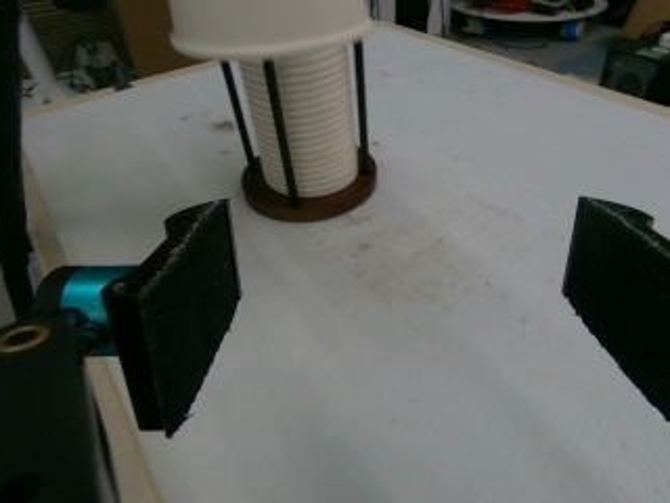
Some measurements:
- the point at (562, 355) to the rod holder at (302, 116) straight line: 208 millimetres
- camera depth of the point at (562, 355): 227 millimetres
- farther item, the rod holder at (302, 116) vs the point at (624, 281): the rod holder at (302, 116)
